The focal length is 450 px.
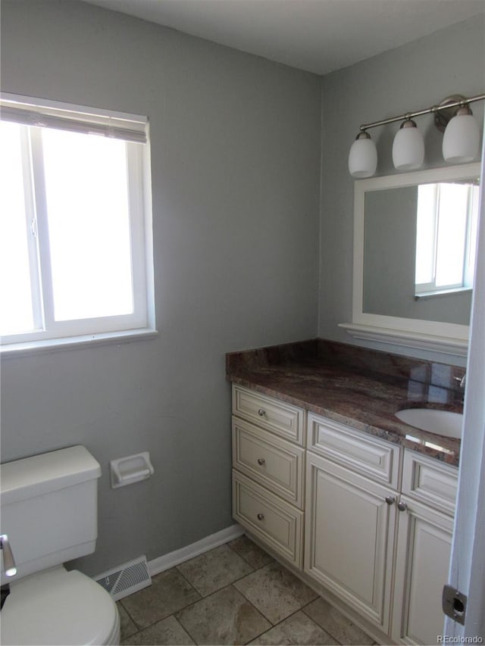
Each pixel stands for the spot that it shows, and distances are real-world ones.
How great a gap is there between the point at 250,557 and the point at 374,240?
5.41 ft

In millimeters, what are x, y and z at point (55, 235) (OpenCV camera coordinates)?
(-735, -346, 1761)

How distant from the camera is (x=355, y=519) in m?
1.66

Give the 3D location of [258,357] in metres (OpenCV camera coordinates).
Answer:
(0.08, 0.18, 2.27)

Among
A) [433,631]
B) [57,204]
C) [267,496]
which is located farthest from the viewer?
[267,496]

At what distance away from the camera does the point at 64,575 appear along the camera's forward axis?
1.53 metres

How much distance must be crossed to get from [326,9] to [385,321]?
1.31 metres

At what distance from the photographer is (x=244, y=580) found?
2016 mm

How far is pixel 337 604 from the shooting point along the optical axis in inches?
72.6

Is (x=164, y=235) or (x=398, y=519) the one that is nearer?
(x=398, y=519)

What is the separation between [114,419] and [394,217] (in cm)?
154

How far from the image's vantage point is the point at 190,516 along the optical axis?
2.17 meters

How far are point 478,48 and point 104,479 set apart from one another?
2.27 m

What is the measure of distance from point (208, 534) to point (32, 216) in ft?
5.52

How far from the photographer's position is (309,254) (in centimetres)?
242

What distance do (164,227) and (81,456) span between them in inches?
38.8

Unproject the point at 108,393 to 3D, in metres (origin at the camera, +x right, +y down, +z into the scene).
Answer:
(-0.56, 0.29, 1.86)

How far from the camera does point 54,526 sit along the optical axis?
61.8 inches

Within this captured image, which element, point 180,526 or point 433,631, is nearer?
point 433,631

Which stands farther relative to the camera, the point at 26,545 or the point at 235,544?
the point at 235,544

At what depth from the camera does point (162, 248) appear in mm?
1927

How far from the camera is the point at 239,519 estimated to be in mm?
2262

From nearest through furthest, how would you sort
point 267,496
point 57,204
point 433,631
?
point 433,631 < point 57,204 < point 267,496
